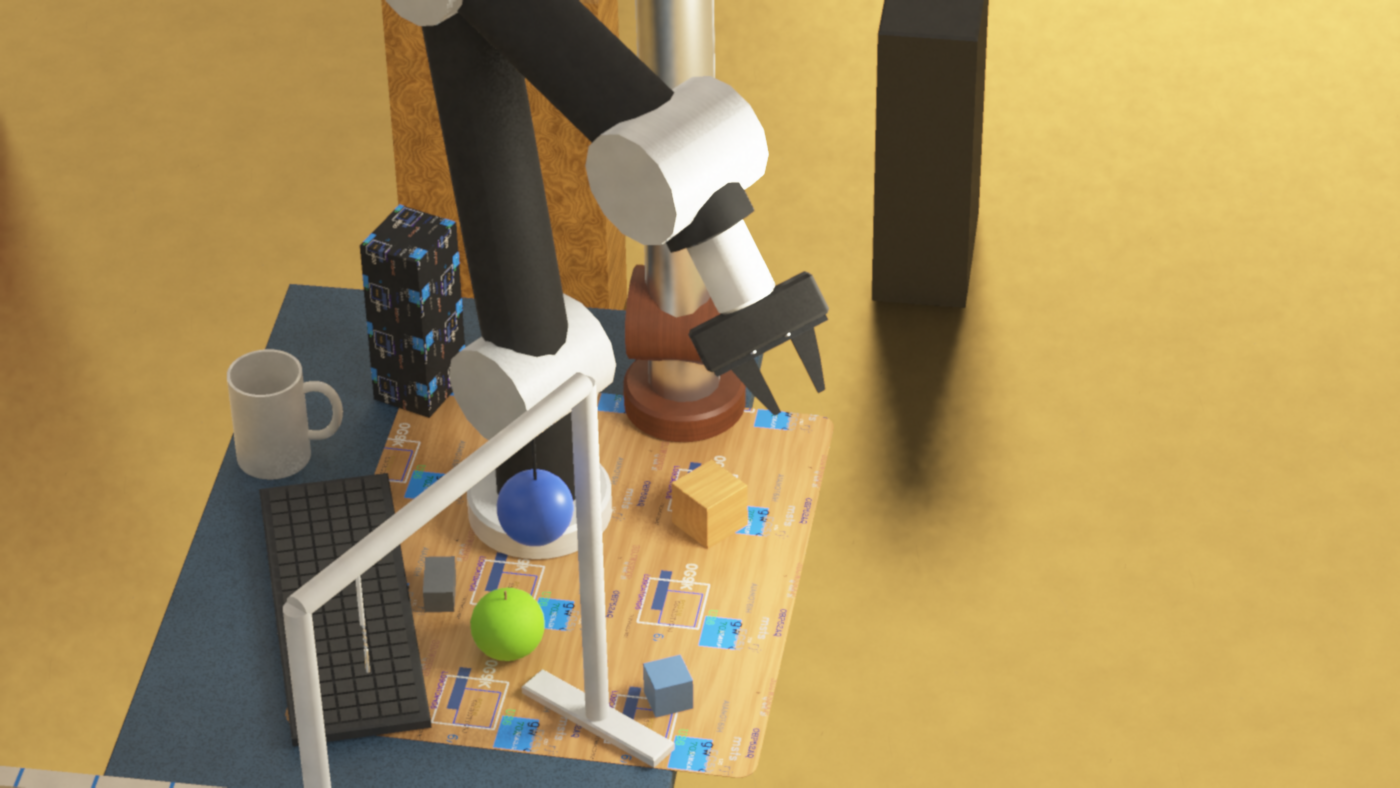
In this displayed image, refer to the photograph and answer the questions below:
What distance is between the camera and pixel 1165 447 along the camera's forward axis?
4.807 meters

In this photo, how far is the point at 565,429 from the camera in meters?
3.433

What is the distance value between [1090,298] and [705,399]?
1.550m

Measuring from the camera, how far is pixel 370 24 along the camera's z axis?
18.458 ft

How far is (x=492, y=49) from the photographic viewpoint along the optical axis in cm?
319.2

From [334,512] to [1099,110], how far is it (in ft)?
7.229

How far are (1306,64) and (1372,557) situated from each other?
44.81 inches

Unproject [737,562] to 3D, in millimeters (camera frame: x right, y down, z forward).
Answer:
(37, 165, 3481)

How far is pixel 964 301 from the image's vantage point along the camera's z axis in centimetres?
503.5

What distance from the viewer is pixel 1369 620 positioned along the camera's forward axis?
4.540 m

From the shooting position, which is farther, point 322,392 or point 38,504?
point 38,504

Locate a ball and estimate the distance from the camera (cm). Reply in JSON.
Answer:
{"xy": [534, 508], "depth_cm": 304.0}

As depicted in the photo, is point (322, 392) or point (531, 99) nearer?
point (322, 392)

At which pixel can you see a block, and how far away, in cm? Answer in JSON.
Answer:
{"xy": [439, 584], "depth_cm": 342.3}

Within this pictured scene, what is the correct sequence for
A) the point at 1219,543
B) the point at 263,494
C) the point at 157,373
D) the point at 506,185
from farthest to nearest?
the point at 157,373, the point at 1219,543, the point at 263,494, the point at 506,185

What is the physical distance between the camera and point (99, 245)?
17.018 feet

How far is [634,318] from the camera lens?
355.1 cm

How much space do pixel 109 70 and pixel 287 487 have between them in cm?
213.1

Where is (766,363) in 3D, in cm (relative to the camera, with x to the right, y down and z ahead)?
(9.3, -4.3, 495.7)
